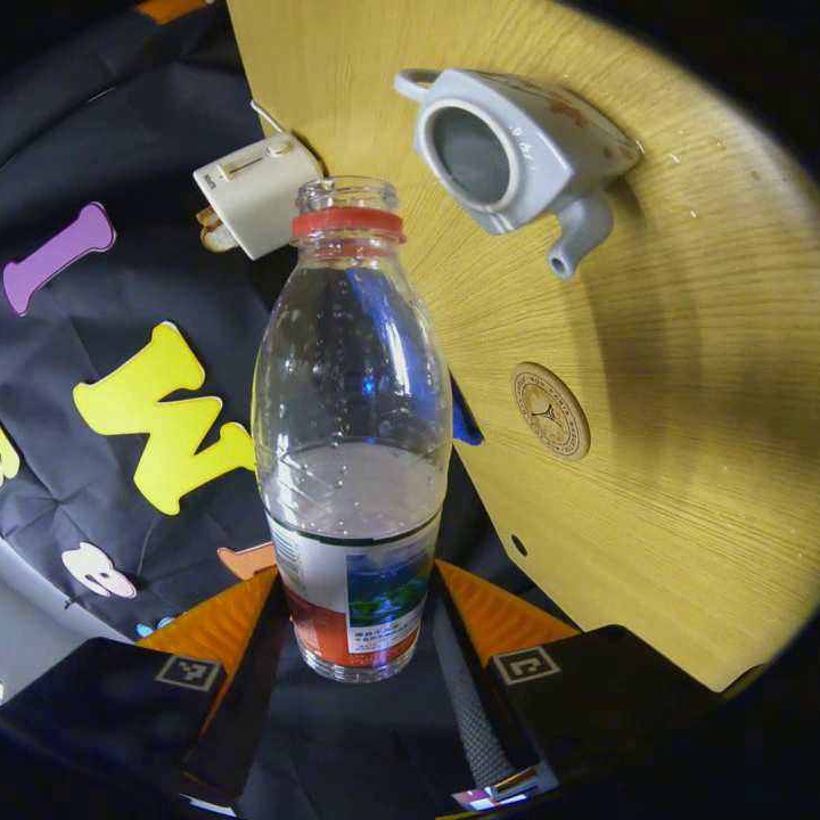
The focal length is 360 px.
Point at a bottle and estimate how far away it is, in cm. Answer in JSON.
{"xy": [349, 391], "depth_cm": 8.8}
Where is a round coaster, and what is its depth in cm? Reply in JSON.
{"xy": [547, 402], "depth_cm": 29.4}
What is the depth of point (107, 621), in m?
0.790
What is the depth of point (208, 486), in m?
0.714
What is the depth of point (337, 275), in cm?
9.0
